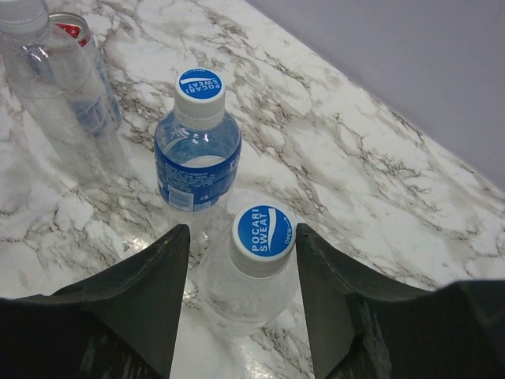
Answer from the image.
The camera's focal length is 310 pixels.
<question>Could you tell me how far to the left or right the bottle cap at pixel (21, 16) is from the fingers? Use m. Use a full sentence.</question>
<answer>To be in line with the bottle cap at pixel (21, 16), the fingertips should slide 0.142 m left.</answer>
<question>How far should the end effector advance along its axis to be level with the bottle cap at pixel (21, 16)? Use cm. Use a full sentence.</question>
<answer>The along-axis distance from the fingertips to the bottle cap at pixel (21, 16) works out to 13.2 cm.</answer>
